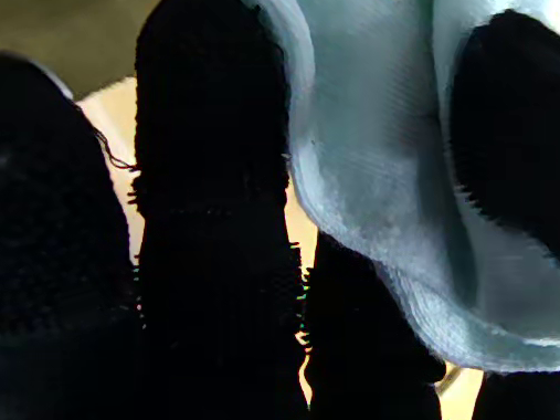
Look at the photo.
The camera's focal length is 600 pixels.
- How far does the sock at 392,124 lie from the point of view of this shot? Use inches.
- roughly 3.8 in
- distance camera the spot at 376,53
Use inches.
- roughly 3.7 in
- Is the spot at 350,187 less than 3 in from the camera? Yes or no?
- no
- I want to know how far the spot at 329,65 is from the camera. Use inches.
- roughly 3.8 in
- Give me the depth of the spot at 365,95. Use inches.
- roughly 3.7 in
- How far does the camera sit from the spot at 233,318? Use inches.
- roughly 3.9 in
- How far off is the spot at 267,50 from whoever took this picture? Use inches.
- roughly 3.7 in
